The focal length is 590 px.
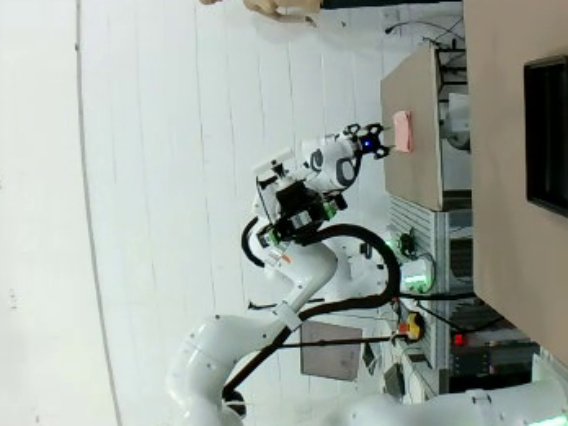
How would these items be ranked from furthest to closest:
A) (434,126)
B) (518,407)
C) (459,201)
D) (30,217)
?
(30,217) > (459,201) > (434,126) > (518,407)

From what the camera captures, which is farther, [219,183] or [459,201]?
[219,183]

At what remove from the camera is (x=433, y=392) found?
209.8 cm

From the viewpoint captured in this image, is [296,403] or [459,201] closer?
[459,201]

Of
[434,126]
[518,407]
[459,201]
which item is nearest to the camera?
[518,407]

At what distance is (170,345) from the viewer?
3.57m

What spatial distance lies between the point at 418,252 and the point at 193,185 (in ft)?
5.51

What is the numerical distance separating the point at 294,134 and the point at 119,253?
4.262 feet

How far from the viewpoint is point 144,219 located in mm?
3516

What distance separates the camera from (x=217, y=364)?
96.9cm

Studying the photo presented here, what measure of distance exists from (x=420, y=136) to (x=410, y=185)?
285 millimetres

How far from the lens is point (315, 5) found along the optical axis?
10.544ft

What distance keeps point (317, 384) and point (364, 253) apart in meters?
0.99

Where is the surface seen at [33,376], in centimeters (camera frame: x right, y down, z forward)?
(-165.5, 102.5, 347.3)

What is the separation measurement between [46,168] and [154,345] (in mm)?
1296

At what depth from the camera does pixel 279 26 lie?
3524 millimetres

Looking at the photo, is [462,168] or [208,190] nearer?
[462,168]

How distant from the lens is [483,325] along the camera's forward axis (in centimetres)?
227.0

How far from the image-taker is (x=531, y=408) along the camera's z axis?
3.074 feet

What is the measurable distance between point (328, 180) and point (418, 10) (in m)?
3.02

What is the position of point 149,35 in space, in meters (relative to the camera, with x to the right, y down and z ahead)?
(-0.835, -1.109, 3.449)

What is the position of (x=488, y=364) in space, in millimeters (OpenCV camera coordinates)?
(787, 575, 2090)

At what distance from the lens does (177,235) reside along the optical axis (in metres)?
3.54
